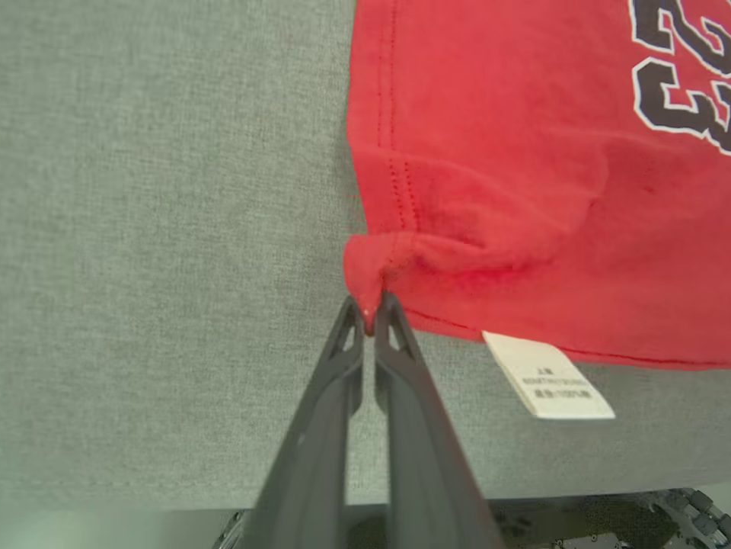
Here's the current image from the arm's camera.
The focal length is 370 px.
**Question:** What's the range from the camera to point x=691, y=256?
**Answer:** Roughly 0.17 m

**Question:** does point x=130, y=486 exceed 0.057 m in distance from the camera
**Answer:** Yes

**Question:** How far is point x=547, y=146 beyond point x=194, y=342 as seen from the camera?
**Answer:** Roughly 0.02 m

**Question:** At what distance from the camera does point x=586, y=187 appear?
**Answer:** Roughly 0.16 m

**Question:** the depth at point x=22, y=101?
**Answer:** Roughly 0.12 m

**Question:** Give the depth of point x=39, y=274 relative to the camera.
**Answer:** Roughly 0.12 m

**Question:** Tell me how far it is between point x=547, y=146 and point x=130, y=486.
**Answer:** Roughly 0.21 m

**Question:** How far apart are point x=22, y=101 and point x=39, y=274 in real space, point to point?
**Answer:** Roughly 0.06 m

